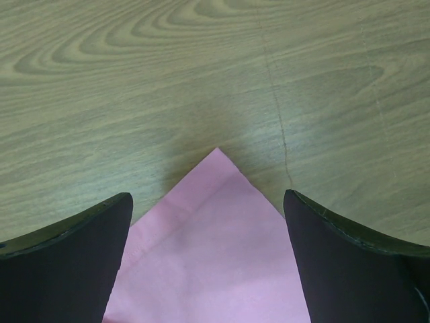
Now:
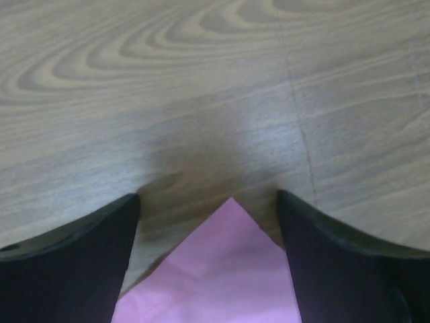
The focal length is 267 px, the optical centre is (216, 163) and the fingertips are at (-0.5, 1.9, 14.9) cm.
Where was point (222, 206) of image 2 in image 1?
[209, 155]
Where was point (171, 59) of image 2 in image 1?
[171, 38]
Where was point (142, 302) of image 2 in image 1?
[145, 231]
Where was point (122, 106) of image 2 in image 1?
[133, 75]
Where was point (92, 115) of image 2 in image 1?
[109, 82]
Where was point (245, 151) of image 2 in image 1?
[229, 111]
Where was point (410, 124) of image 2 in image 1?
[362, 90]
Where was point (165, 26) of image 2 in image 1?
[167, 12]
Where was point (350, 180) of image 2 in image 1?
[314, 135]
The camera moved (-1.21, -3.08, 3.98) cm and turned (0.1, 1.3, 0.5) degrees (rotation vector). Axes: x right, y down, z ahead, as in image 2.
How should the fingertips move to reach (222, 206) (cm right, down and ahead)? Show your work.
Match in image 1: (209, 155)
Lens distortion: small
With the camera's turn undone = (209, 155) rotated by (-0.1, -1.3, -0.5) degrees = (203, 156)
Shift in y = 156 - 206 = -50 px
Pixels from centre = 156 - 163 = -7 px
Depth = (focal length · move down - pixels from centre · move ahead) / shift = (267 · (-3.08) - (-7) · 3.98) / (-50) = (-822.36 - (-27.86)) / (-50) = -794.5 / (-50) = 15.9 cm
Right of the camera = (x - centre x) · depth / focal length = (222 - 216) · 15.9 / 267 = 0.4 cm
Down from the camera = (y - centre y) · depth / focal length = (206 - 163) · 15.9 / 267 = 2.6 cm
Offset = (right, down, depth) - fingertips = (0.4, 2.6, 15.9) - (-0.5, 1.9, 14.9) = (0.9, 0.7, 1.0) cm
Between the fingers? maybe
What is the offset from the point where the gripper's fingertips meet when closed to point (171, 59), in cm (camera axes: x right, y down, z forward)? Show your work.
Match in image 1: (171, 38)
Lens distortion: small
With the camera's turn undone = (171, 38) rotated by (-0.1, -1.3, -0.5) degrees = (164, 38)
Shift in y = 38 - 59 = -21 px
Pixels from centre = 38 - 163 = -125 px
Depth = (focal length · move down - pixels from centre · move ahead) / shift = (267 · (-3.08) - (-125) · 3.98) / (-21) = (-822.36 - (-497.5)) / (-21) = -324.86 / (-21) = 15.5 cm
Right of the camera = (x - centre x) · depth / focal length = (171 - 216) · 15.5 / 267 = -2.6 cm
Down from the camera = (y - centre y) · depth / focal length = (59 - 163) · 15.5 / 267 = -6.0 cm
Offset = (right, down, depth) - fingertips = (-2.6, -6.0, 15.5) - (-0.5, 1.9, 14.9) = (-2.1, -7.9, 0.6) cm
Between the fingers? no
